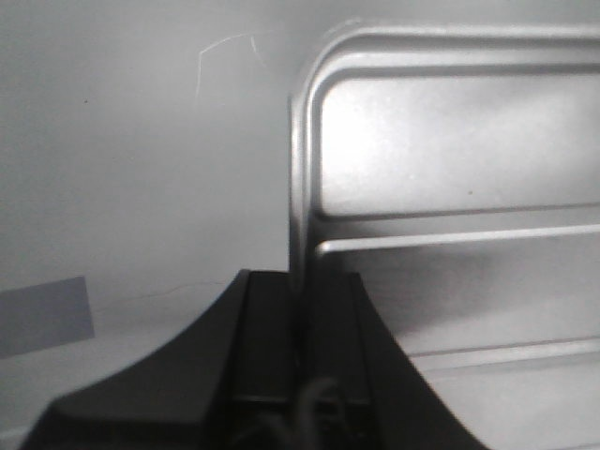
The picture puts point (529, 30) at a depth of 0.121 meters.
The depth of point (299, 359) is 0.089 meters.
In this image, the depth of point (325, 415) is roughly 0.069 meters.
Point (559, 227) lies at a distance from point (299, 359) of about 0.097 meters.
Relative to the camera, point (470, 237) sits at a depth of 0.134 meters.
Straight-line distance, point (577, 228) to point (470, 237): 0.034 meters.
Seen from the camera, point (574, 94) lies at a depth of 0.134 meters.
